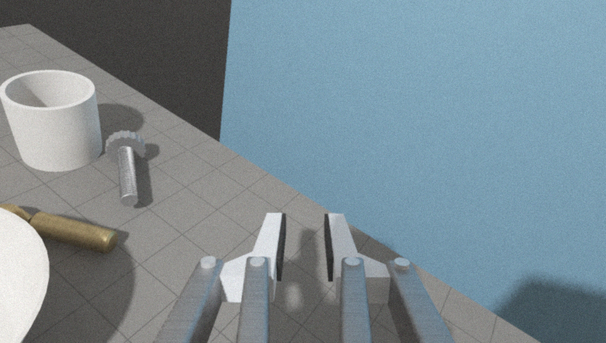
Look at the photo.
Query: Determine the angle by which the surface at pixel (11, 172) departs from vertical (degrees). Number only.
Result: 90
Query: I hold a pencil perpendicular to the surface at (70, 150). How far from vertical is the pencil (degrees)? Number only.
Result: 89
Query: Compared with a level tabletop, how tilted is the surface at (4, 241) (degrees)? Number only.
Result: 65
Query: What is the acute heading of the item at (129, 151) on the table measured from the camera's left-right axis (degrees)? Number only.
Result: 69
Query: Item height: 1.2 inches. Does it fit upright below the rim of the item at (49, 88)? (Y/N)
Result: Y
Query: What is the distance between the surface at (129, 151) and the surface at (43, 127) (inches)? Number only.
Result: 1.9
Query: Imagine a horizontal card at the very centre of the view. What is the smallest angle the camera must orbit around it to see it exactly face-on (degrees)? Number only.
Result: 52
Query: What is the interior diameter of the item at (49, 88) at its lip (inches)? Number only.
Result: 1.7
